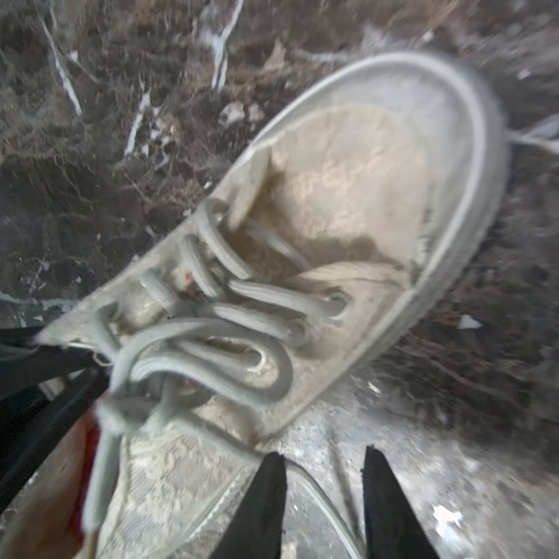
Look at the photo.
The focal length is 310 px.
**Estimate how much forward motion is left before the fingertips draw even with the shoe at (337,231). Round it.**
2 inches

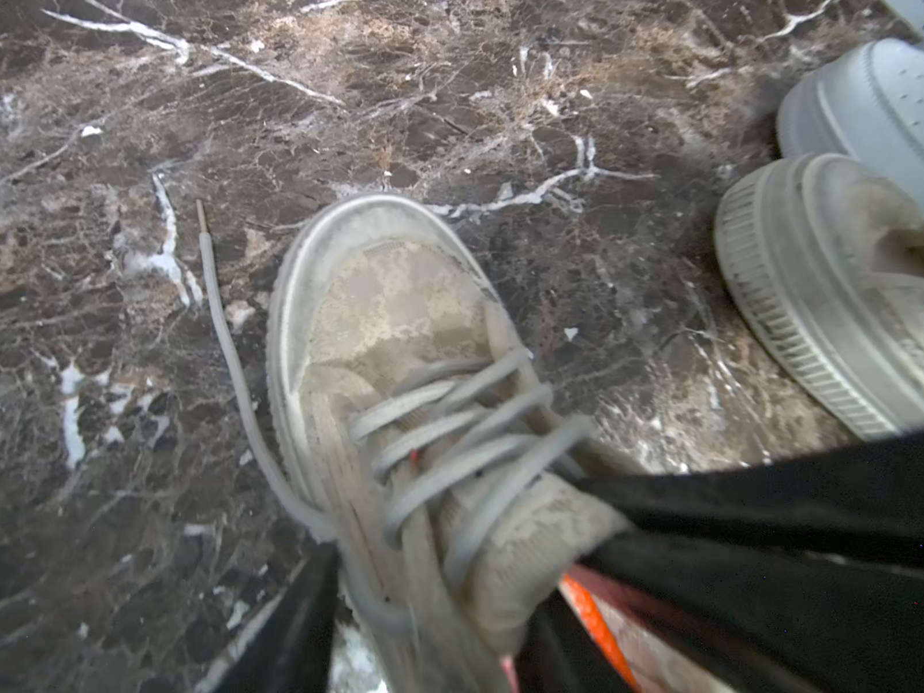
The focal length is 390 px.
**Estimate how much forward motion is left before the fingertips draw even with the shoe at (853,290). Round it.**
4 inches

